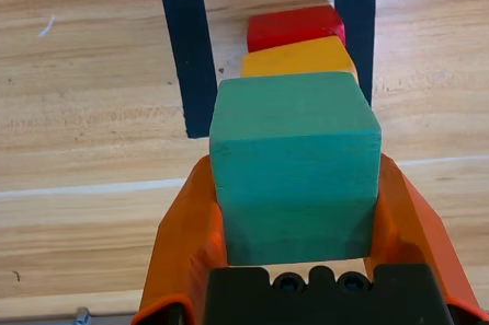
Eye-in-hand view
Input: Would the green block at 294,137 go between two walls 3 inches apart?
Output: Yes
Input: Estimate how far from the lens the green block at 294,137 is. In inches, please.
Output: 3.8 inches, roughly.
